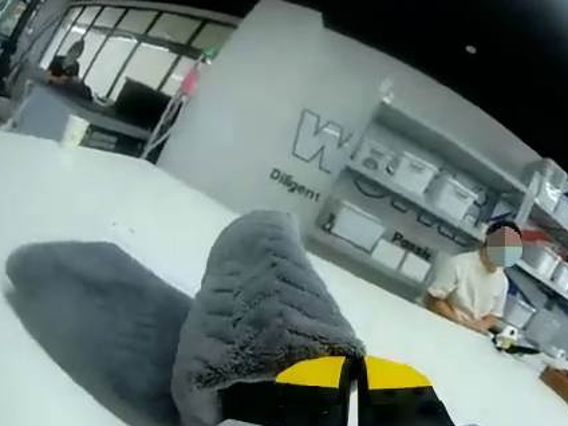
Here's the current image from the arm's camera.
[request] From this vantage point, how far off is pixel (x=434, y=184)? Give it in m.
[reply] ~1.99 m
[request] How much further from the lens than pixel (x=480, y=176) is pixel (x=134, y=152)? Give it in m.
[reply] ~0.39 m
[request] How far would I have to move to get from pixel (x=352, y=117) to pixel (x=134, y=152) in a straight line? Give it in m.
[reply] ~2.20 m
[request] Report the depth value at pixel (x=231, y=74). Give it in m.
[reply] ~2.60 m
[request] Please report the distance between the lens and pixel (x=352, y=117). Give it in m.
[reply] ~2.57 m
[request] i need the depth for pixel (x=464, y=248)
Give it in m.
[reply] ~2.41 m
